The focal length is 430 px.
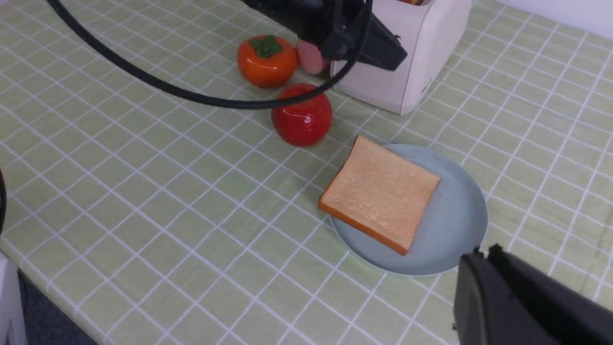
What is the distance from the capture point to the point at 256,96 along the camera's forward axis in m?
0.67

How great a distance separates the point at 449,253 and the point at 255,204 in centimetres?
24.0

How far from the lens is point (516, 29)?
0.76 metres

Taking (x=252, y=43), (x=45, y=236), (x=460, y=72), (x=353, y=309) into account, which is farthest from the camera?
(x=460, y=72)

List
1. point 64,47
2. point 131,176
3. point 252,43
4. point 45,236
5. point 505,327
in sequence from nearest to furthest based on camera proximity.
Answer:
1. point 505,327
2. point 45,236
3. point 131,176
4. point 252,43
5. point 64,47

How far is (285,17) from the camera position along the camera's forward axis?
14.13 inches

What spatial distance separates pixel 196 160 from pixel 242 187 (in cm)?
8.3

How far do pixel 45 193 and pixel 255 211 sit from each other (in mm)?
276

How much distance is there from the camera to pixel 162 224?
531 mm

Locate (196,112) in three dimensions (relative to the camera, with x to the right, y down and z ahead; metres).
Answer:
(-0.179, -0.102, 0.653)

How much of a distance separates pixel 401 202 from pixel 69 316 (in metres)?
0.38

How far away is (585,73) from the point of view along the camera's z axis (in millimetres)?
688

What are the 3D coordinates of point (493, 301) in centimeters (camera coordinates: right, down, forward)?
(3.5, 2.4, 8.6)

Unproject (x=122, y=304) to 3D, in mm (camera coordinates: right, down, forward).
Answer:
(-207, 133, 469)

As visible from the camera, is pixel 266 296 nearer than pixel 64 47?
Yes

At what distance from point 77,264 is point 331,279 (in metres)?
0.29

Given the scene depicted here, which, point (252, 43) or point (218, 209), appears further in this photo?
point (252, 43)

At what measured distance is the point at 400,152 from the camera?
22.50 inches

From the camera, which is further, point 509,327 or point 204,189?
point 204,189

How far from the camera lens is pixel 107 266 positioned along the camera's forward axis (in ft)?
1.63

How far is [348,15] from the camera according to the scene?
1.253ft

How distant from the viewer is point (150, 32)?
786 mm

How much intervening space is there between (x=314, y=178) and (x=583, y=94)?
17.04 inches
